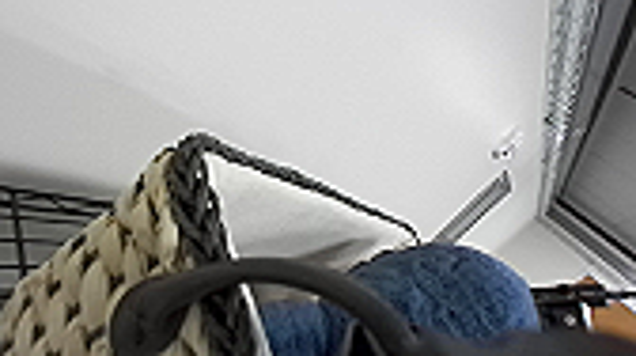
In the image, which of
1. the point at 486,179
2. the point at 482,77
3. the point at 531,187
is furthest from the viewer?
the point at 531,187

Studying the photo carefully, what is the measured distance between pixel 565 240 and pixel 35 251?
433.4 cm

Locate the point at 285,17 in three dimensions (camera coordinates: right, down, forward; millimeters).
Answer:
(-38, -236, 468)

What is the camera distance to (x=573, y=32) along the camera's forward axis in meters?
0.916

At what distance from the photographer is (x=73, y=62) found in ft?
1.180

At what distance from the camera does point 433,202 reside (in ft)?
4.470

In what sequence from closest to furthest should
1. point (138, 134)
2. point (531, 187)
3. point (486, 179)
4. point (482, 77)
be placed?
point (138, 134) < point (482, 77) < point (486, 179) < point (531, 187)

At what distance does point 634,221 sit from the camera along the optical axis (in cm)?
279.6

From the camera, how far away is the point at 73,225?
502 millimetres

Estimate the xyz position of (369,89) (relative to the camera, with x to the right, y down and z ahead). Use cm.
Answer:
(10.9, -19.3, 66.5)

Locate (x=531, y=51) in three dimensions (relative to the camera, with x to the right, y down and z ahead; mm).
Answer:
(606, -378, 935)

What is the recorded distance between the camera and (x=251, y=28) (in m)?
0.453

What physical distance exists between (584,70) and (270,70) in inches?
48.05

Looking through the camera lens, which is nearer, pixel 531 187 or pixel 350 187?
pixel 350 187

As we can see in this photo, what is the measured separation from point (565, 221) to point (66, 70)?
14.486ft

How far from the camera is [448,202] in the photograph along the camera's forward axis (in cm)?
148.6

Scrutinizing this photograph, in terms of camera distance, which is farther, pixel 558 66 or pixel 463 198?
pixel 463 198

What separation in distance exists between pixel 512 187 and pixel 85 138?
2165mm

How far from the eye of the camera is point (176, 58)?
42.3cm

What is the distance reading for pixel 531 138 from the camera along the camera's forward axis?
1.535 metres

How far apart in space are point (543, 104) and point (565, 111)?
0.361 ft

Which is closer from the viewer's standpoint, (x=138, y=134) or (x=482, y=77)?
(x=138, y=134)

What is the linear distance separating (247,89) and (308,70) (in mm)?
106
